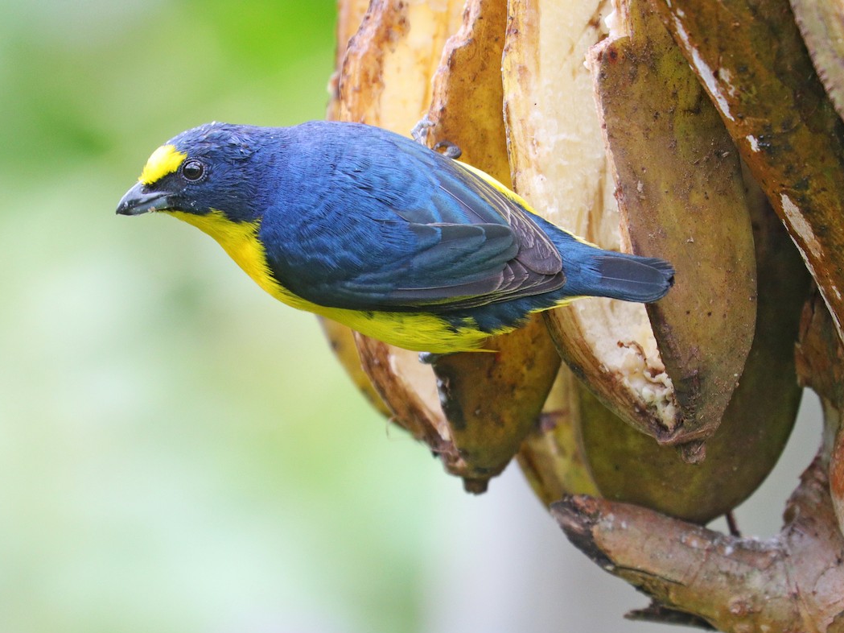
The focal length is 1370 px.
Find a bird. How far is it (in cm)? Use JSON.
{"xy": [382, 233], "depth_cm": 26.7}
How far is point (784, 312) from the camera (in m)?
0.243
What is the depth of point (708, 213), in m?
0.217
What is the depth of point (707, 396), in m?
0.217
